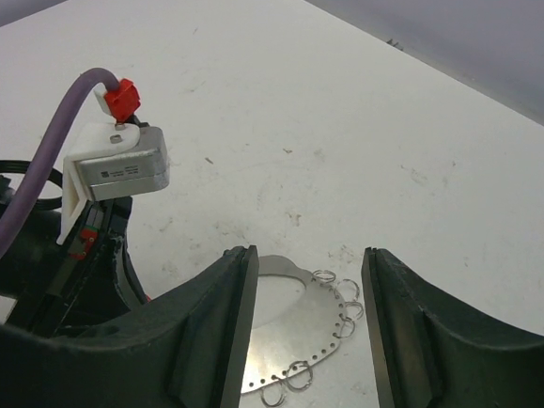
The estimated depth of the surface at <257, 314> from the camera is 377 millimetres.
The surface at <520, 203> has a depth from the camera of 454 millimetres.
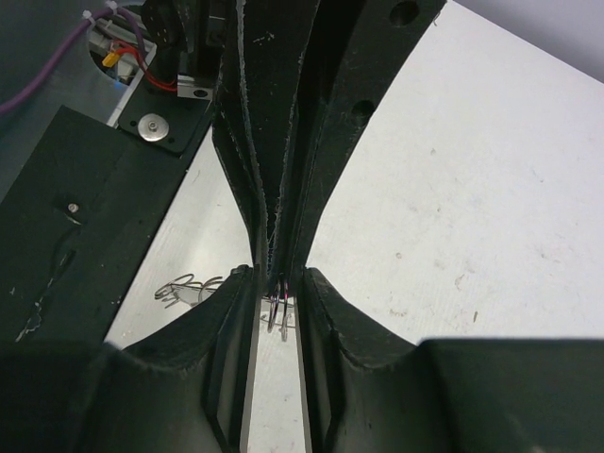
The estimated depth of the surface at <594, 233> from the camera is 528 millimetres.
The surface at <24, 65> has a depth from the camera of 381 millimetres.
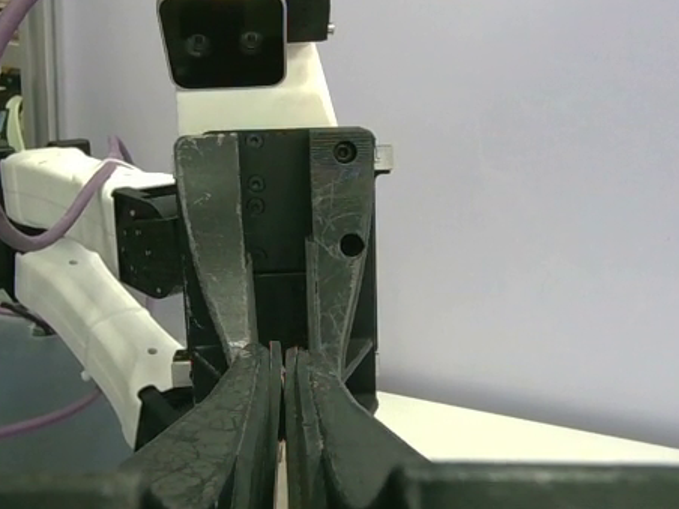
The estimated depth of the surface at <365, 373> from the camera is 237 millimetres.
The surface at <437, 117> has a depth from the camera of 620 millimetres.
